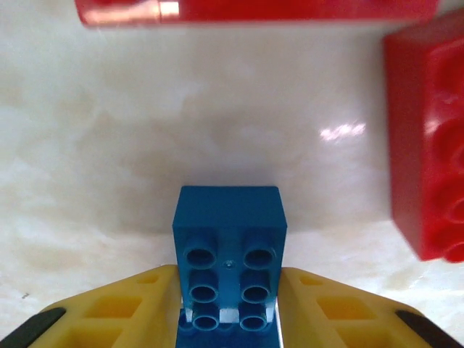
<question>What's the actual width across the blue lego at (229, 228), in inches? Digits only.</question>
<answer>1.2</answer>
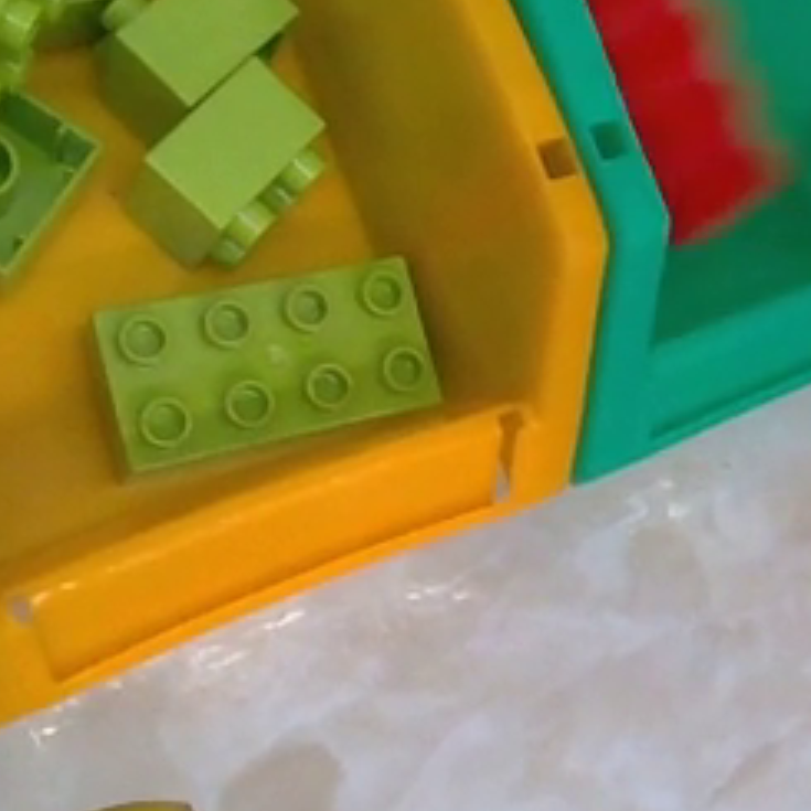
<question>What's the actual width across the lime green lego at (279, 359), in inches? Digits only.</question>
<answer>1.2</answer>
